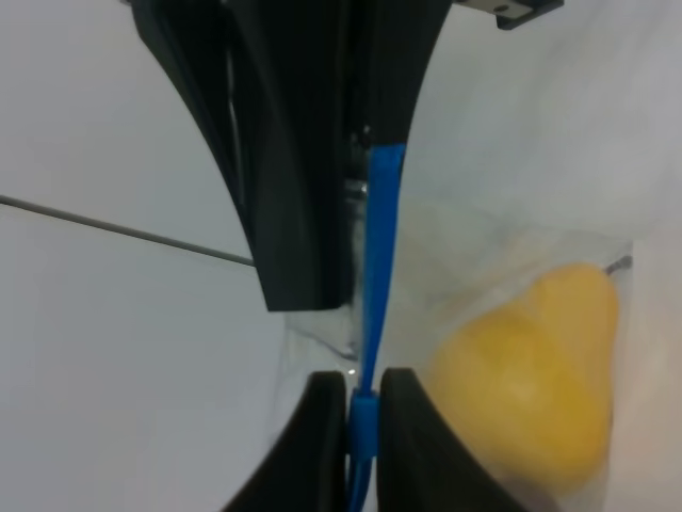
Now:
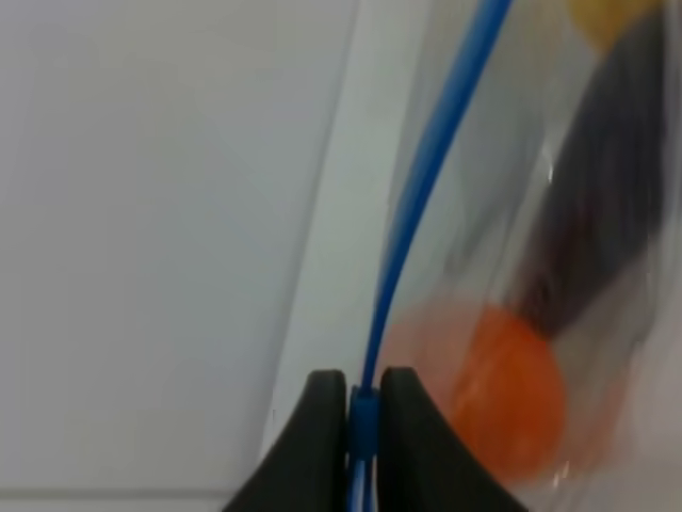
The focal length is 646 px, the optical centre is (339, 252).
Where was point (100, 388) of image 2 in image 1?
out of view
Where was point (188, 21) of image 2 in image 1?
[130, 344]
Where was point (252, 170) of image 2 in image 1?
[194, 474]
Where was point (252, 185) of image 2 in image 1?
[194, 489]
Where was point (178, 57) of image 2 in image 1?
[121, 378]
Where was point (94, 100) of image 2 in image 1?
[36, 433]
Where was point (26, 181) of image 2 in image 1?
out of view
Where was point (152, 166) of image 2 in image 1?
[93, 488]
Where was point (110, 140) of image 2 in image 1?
[51, 469]
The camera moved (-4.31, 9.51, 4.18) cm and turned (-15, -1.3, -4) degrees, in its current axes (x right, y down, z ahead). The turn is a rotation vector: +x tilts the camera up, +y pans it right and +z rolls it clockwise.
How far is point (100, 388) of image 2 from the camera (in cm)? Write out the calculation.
Match in image 1: out of view, so can't triangulate
Depth by eye ≈ 47.5 cm
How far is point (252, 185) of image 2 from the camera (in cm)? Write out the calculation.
Match in image 1: (194, 489)
Lens distortion: small
Without the rotation = (194, 489) rotated by (15, 1.3, 4) degrees = (207, 300)
Shift in y = 300 - 185 = 115 px
Pixels from centre = 300 - 252 = 48 px
Depth = (focal length × move down - pixels from centre × move ahead) / shift = (646 × 9.51 - 48 × 4.18) / 115 = (6143.46 - 200.64) / 115 = 5942.82 / 115 = 51.7 cm
